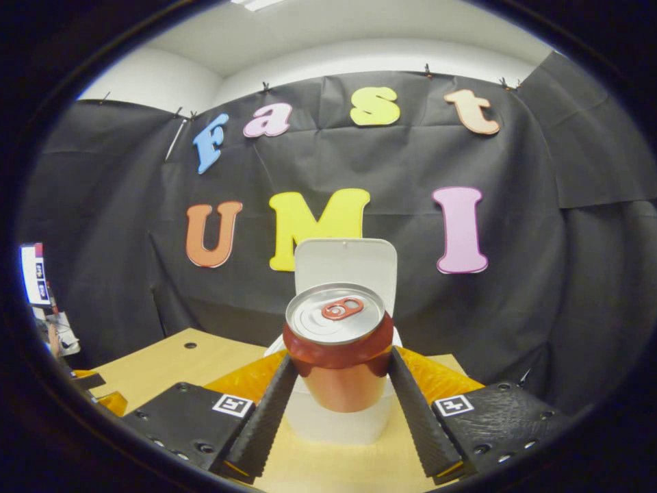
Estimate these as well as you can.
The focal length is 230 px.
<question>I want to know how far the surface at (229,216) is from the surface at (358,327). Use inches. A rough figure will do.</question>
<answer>Best guess: 32 in.</answer>
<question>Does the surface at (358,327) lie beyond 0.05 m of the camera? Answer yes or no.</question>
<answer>yes</answer>
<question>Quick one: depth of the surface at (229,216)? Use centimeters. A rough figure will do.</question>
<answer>Around 78 cm.</answer>
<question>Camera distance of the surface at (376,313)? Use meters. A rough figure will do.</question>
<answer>I'd estimate 0.11 m.</answer>
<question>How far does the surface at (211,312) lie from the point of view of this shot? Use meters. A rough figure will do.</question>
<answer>0.79 m or so.</answer>
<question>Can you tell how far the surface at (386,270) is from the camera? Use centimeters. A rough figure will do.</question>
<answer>Approximately 37 cm.</answer>
